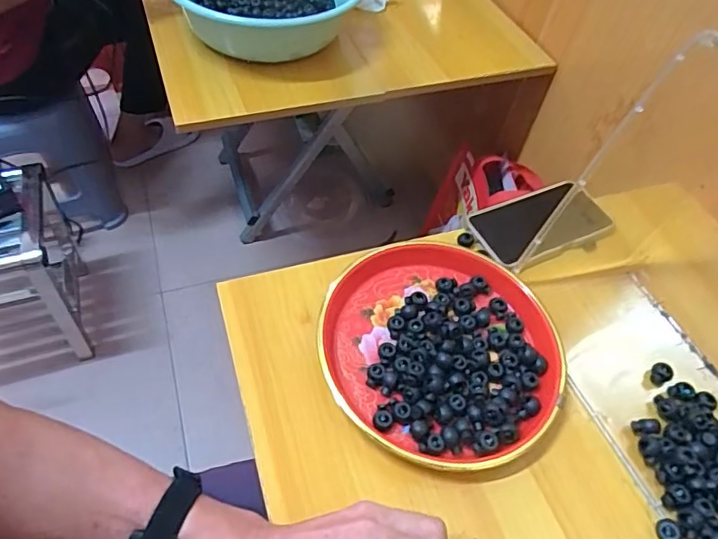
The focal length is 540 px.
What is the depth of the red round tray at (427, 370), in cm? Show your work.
Edges: (319, 356), (564, 357)
True span ≈ 23.1 cm
Span in the image = √((564 - 319)² + (357 - 356)²) = 245 px
Depth = focal length · true span / span in the image = 540 · 23.1 / 245 = 50.9 cm
